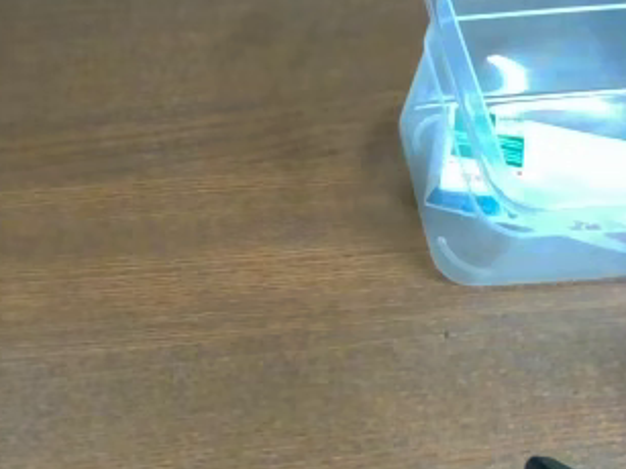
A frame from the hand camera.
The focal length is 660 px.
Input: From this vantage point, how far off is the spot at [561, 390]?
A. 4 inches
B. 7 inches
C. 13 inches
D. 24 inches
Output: C
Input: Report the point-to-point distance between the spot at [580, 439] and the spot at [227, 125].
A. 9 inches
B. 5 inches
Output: A
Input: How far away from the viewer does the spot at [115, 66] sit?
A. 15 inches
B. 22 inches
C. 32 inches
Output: A
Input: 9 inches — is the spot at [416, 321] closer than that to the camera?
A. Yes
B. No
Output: B
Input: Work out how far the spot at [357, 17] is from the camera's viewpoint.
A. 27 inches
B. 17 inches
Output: B
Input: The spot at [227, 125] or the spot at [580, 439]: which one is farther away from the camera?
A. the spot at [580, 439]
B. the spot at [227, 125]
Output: B
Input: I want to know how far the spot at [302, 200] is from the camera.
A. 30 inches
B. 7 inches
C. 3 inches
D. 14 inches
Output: D
